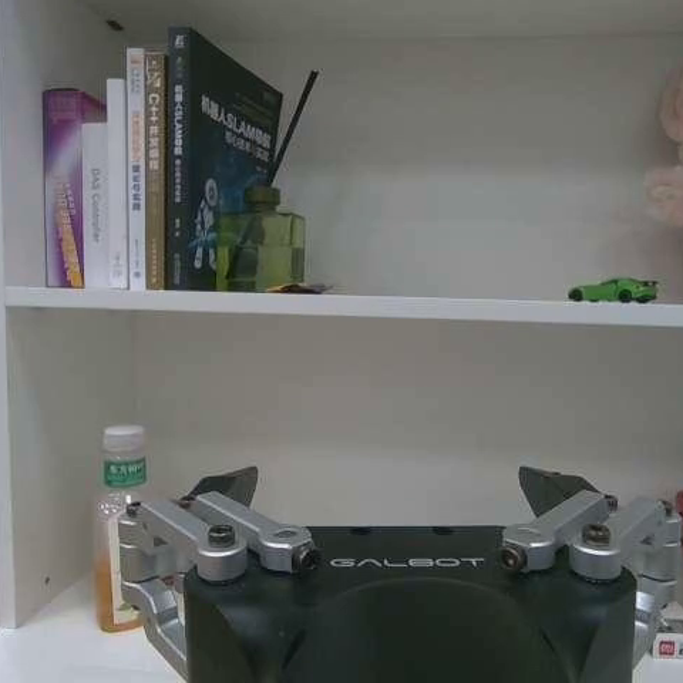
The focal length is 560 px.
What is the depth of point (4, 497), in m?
0.549
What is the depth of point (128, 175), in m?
0.560
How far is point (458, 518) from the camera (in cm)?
74.1
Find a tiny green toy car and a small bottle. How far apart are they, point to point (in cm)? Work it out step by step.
Tiny green toy car: at (622, 290), depth: about 52.3 cm
Small bottle: at (123, 440), depth: about 55.9 cm
Gap in the image plane: about 50.5 cm
Depth gap = 55.9 - 52.3 = 3.6 cm
Total distance = sqrt(gap in the image plane^2 + depth gap^2) = sqrt(50.5^2 + 3.6^2) = 50.6 cm
